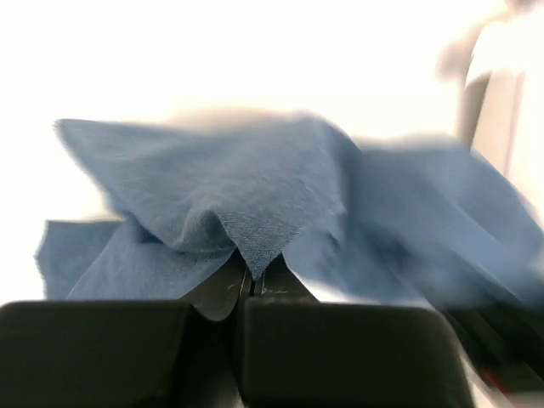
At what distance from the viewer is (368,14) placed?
40.9cm

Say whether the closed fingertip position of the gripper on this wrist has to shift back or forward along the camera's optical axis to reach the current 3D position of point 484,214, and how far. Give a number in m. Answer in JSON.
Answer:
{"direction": "forward", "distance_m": 0.079}

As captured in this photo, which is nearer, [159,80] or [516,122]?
[159,80]

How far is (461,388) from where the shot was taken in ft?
0.094

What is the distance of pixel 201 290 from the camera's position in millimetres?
86

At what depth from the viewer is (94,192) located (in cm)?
33.4

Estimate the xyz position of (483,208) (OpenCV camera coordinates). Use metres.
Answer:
(0.146, 0.001, 0.228)

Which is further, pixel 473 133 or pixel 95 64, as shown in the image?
pixel 473 133

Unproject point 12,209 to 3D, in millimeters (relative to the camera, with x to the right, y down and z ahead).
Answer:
(-242, 2, 307)

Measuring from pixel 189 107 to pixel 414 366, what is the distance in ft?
1.174

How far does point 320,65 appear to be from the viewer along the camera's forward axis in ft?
1.314

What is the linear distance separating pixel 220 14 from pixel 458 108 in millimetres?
382

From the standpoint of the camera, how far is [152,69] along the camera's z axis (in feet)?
1.077

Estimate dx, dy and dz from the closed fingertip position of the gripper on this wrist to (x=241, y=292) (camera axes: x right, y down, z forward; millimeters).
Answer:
(-2, 5, -65)

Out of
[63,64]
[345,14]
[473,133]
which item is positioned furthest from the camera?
[473,133]

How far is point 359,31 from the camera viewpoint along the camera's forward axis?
41.0 centimetres

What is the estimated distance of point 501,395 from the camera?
217mm

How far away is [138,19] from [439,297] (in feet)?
1.163

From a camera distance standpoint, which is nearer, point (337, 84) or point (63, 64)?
point (63, 64)

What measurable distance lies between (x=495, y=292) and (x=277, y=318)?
252 millimetres

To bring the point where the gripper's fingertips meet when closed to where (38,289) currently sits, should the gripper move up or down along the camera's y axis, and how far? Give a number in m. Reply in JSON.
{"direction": "down", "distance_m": 0.066}

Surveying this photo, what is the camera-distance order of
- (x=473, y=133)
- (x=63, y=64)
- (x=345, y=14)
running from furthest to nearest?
1. (x=473, y=133)
2. (x=345, y=14)
3. (x=63, y=64)

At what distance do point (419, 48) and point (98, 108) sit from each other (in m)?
0.412

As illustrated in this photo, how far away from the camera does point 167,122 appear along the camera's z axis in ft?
1.138

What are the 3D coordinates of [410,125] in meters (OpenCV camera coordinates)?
(0.200, -0.118, 0.481)

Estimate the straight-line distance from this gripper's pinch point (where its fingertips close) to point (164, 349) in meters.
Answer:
0.115

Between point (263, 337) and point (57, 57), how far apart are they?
13.99 inches
